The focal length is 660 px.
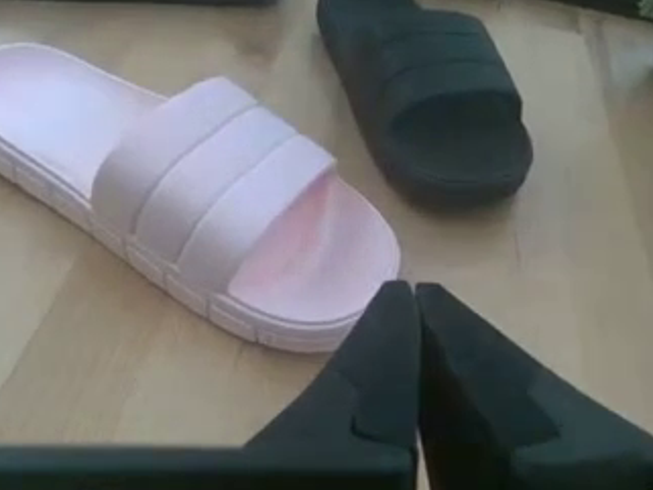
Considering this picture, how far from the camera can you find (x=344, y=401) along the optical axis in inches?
2.69

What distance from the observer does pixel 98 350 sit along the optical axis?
0.897 feet

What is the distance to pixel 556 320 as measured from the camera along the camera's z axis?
0.317m

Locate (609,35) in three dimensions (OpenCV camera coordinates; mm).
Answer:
(240, -178, 552)

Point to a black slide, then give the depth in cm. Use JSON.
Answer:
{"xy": [426, 82], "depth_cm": 35.4}

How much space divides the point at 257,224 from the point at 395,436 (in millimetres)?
206

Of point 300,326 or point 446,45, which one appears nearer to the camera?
point 300,326

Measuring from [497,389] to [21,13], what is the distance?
468 mm

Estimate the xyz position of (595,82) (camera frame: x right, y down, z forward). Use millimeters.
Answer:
(202, -122, 492)

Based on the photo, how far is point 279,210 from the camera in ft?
0.894

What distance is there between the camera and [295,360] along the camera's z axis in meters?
0.282

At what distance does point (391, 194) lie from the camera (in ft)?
1.196

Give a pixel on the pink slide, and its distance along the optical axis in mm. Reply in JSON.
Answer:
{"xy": [175, 184], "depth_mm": 265}

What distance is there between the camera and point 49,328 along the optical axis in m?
0.278

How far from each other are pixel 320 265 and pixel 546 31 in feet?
1.190

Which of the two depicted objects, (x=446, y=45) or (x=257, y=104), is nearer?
(x=257, y=104)

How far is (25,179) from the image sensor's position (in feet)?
1.036

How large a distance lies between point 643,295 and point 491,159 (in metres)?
0.104

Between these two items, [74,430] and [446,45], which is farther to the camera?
[446,45]
